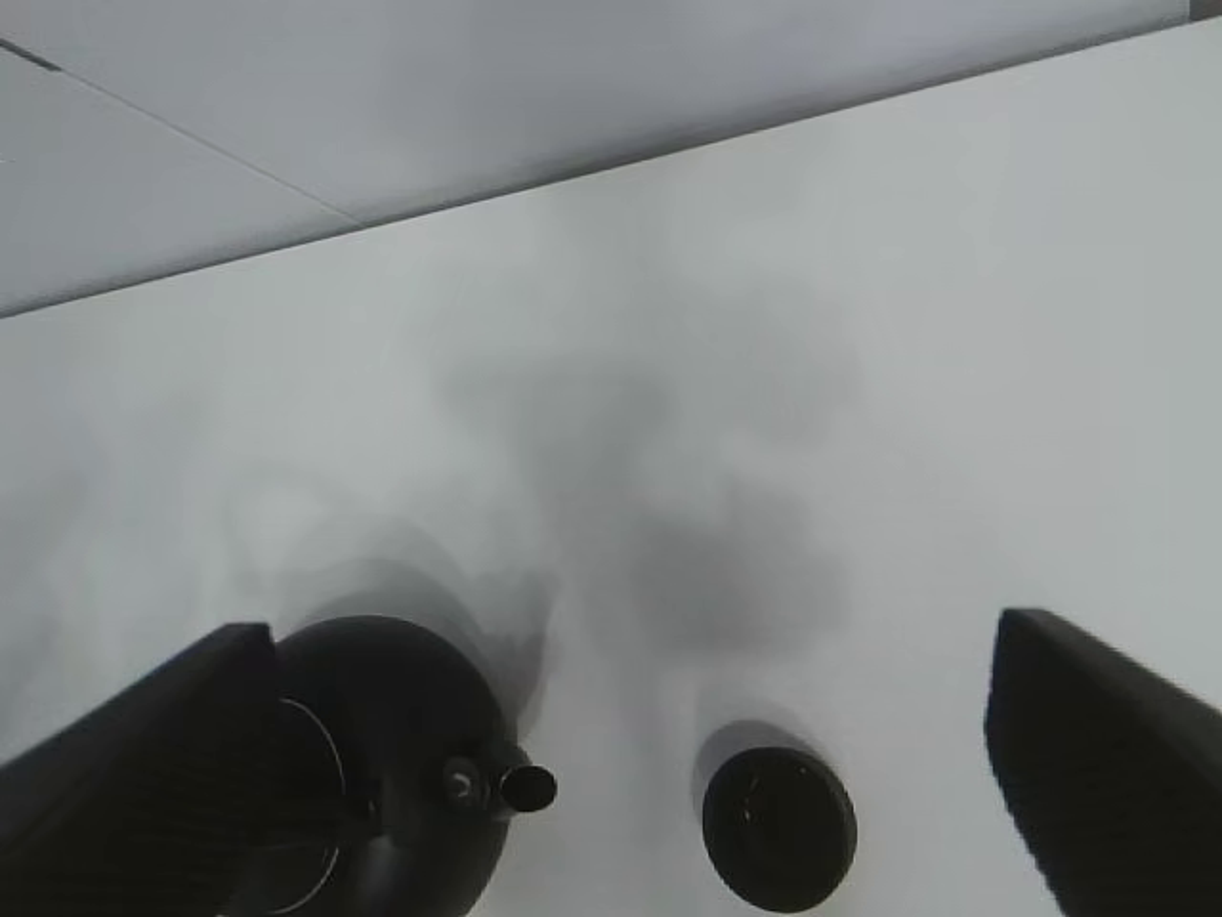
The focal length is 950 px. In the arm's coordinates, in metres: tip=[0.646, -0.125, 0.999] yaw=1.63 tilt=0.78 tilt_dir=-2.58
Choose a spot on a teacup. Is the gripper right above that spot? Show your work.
Teacup: at (778, 828)
Going straight down, the gripper lands at: (895, 703)
Offset right in the image ≈ -0.040 m
Offset up in the image ≈ -0.041 m
Image right, in the arm's axes = (cos(yaw), sin(yaw)) = (cos(1.63), sin(1.63)) = (-0.059, 0.998)
Image up, in the arm's axes = (-sin(yaw), cos(yaw)) = (-0.998, -0.059)
Move = offset right × image right + offset up × image up = -0.040 × (-0.059, 0.998) + (-0.041) × (-0.998, -0.059) = (0.043, -0.038) m
Target = tip + move = (0.646, -0.125) + (0.043, -0.038) = (0.689, -0.163) m
Distance to move = √(0.043² + (-0.038)²) = 0.057 m
Lined up (within 0.02 m)? 0.057 ≥ 0.02, so no
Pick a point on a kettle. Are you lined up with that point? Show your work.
Kettle: at (392, 767)
Going straight down, the gripper lands at: (895, 703)
Offset right in the image ≈ -0.156 m
Offset up in the image ≈ -0.021 m
Image right, in the arm's axes = (cos(yaw), sin(yaw)) = (cos(1.63), sin(1.63)) = (-0.059, 0.998)
Image up, in the arm's axes = (-sin(yaw), cos(yaw)) = (-0.998, -0.059)
Move = offset right × image right + offset up × image up = -0.156 × (-0.059, 0.998) + (-0.021) × (-0.998, -0.059) = (0.030, -0.154) m
Target = tip + move = (0.646, -0.125) + (0.030, -0.154) = (0.676, -0.279) m
Distance to move = √(0.030² + (-0.154)²) = 0.157 m
Lined up (within 0.02 m)? 0.157 ≥ 0.02, so no
